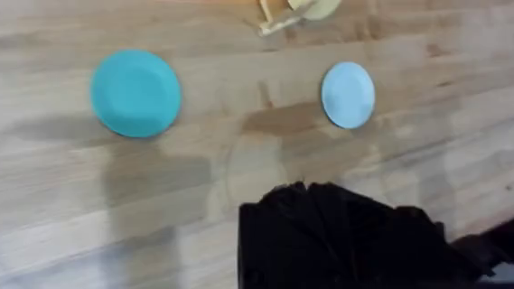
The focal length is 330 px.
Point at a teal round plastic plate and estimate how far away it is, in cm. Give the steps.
Position in the image: (136, 90)
Edge pixels: (91, 93), (180, 93)
Apparent span = 180 − 91 = 89 px
True span ≈ 11.2 cm
Depth = focal length × true span / apparent span = 330 × 11.2 / 89 = 41.5 cm
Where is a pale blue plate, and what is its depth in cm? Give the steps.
Position in the image: (347, 91)
Edge pixels: (348, 62), (348, 128)
Apparent span = 128 − 62 = 66 px
True span ≈ 11.3 cm
Depth = focal length × true span / apparent span = 330 × 11.3 / 66 = 56.5 cm
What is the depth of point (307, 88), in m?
0.543
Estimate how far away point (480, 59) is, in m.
0.714
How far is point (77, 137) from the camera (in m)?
0.412
